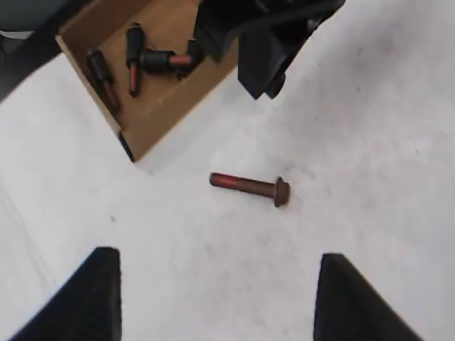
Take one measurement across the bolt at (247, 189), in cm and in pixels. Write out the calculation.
Actual size ≈ 5.7 cm
Opposite edges: (218, 187), (290, 192)
Size in pixels = √((290 - 218)² + (192 - 187)²) = 72 px
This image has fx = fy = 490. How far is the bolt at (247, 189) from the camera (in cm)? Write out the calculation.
Distance from the camera = focal length × actual size / size in pixels = 490 × 5.7 / 72 = 38.8 cm
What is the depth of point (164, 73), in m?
0.465
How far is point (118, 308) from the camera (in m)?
0.114
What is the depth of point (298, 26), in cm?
27.0
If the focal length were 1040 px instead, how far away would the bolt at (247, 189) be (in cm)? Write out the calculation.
Distance from the camera = focal length × actual size / size in pixels = 1040 × 5.7 / 72 = 82.3 cm
